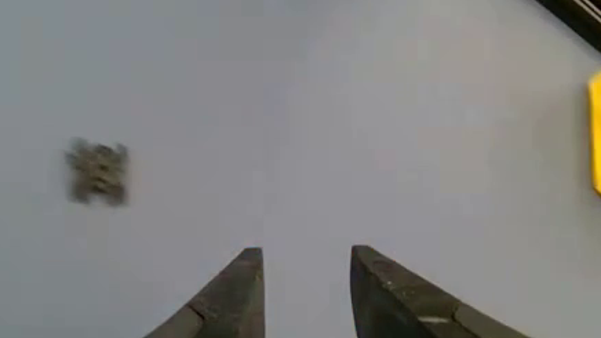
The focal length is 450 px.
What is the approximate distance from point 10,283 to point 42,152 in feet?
0.185

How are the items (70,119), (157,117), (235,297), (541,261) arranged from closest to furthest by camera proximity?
1. (235,297)
2. (70,119)
3. (157,117)
4. (541,261)

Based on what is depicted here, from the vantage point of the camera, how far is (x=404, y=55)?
333 mm

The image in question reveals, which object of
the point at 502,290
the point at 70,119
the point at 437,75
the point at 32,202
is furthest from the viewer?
the point at 437,75

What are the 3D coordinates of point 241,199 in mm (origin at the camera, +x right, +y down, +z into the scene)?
(-30, 15, 222)

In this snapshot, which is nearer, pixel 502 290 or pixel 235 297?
pixel 235 297

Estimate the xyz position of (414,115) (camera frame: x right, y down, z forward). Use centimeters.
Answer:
(7.6, -3.6, 31.2)

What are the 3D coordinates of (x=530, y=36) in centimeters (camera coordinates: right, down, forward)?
(21.0, -12.1, 43.7)

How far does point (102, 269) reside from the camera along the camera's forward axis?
0.176 m

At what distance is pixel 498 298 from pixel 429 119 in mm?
124

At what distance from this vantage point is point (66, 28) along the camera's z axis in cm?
21.3

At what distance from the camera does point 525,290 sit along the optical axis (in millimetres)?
296

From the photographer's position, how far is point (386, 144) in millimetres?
287

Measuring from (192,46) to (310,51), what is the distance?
78 millimetres

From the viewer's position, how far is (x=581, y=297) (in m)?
0.320

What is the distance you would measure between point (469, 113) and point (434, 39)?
2.58 inches

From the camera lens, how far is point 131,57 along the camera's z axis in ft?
0.735

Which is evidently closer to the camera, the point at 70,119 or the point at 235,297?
the point at 235,297

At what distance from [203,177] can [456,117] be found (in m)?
0.202

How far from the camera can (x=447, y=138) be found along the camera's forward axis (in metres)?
0.318

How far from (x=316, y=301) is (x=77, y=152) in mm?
132

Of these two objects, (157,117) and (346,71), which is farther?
(346,71)

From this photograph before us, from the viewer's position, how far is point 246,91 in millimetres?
250
